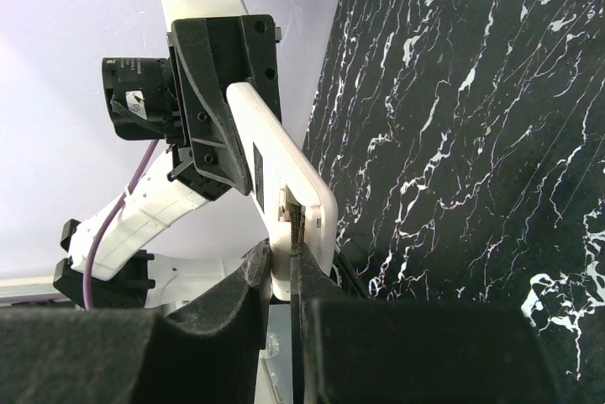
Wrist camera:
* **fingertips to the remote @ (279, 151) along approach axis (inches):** 1.4
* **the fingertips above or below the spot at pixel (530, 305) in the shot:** above
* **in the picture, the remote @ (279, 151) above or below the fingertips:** above
